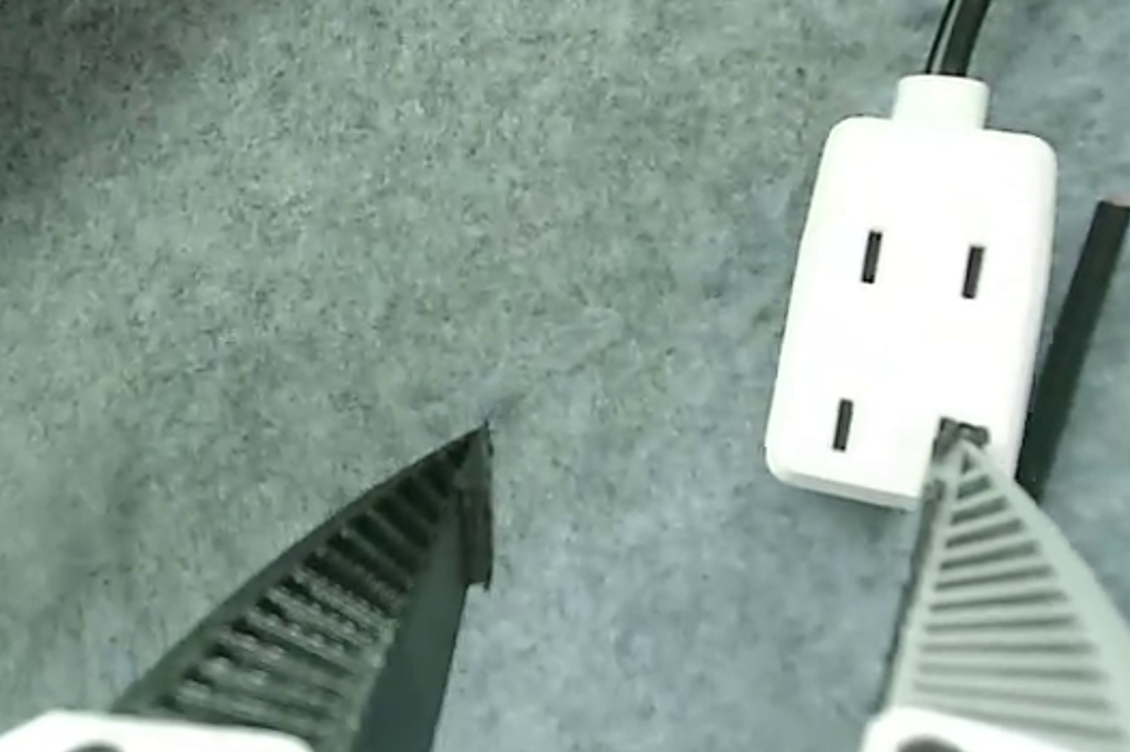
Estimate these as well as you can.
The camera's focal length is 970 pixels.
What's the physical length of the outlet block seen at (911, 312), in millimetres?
Judging from the image, the outlet block seen at (911, 312) is about 59 millimetres long.

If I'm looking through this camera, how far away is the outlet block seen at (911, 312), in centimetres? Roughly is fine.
The camera sees the outlet block seen at (911, 312) at a depth of 12 centimetres.

